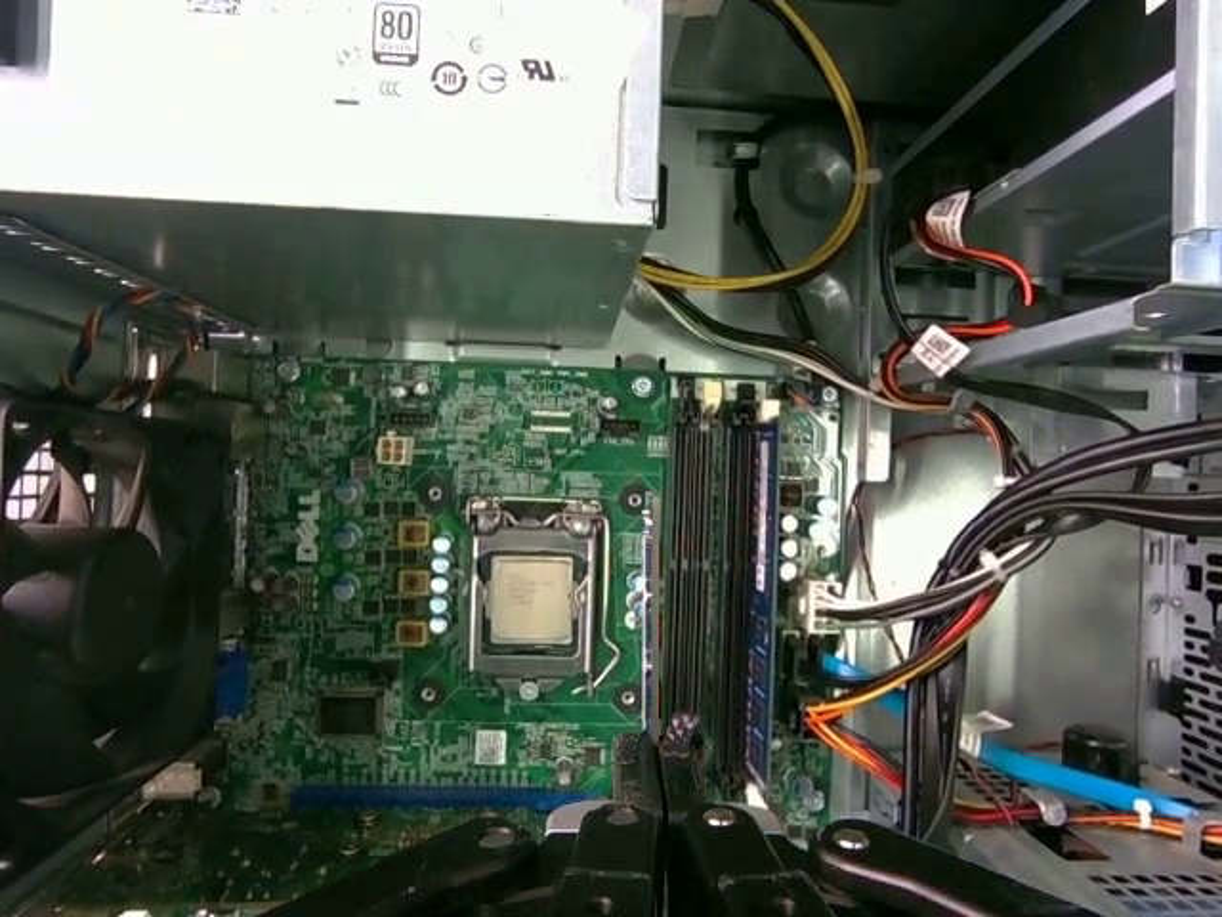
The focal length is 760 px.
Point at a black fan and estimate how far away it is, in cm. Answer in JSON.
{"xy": [111, 572], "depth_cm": 17.7}
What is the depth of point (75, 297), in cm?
20.6
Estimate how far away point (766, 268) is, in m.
0.303
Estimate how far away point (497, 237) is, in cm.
15.9
